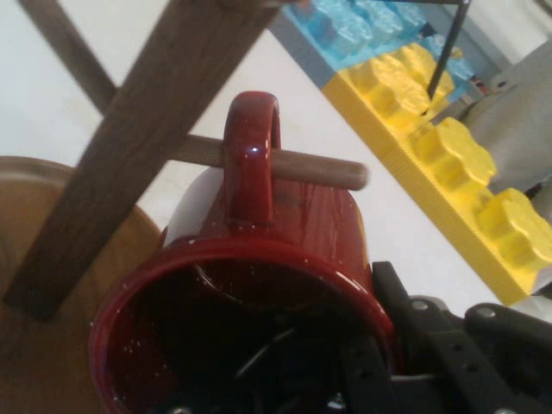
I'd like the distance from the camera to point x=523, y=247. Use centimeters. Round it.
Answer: 79
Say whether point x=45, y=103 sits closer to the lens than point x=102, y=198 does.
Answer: nope
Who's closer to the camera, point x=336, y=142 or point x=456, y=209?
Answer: point x=336, y=142
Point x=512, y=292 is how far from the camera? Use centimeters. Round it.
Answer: 79
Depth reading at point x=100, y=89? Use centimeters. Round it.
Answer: 16
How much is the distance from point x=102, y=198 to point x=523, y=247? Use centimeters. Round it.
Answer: 75
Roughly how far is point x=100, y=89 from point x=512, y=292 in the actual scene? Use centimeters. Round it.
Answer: 77
